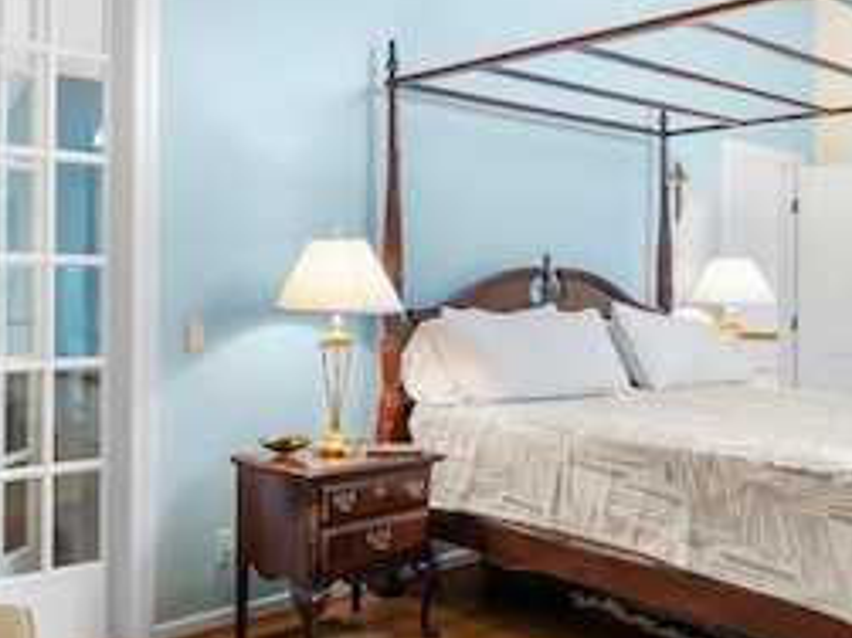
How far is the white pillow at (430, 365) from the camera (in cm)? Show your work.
Edges: (421, 321), (453, 405)
True size: about 33.9 cm
Apparent size = sqrt((453 - 421)^2 + (405 - 321)^2) = 90 px
Focal length: about 1020 px
Distance from the camera = focal length * true size / apparent size = 1020 * 33.9 / 90 = 384.2 cm
